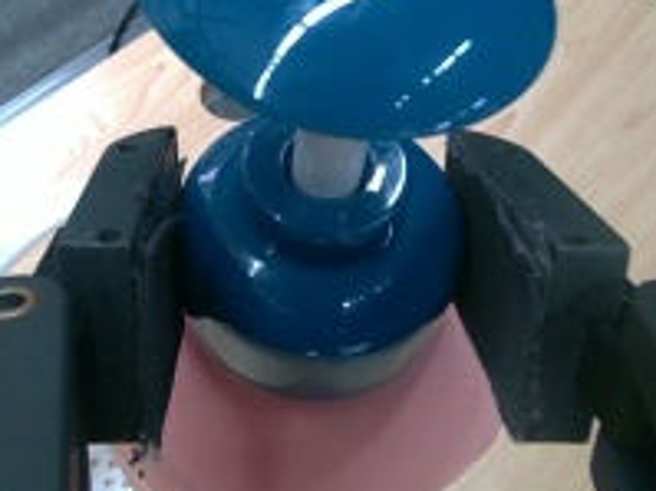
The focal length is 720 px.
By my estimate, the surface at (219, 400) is 3.7 inches from the camera.
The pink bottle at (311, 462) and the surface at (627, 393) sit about 1.6 inches from each other.
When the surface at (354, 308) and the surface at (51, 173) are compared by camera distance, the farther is the surface at (51, 173).
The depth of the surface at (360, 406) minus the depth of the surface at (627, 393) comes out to 0.8 inches.
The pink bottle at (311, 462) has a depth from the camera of 3.7 inches.
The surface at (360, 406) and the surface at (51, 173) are 13.7 inches apart.
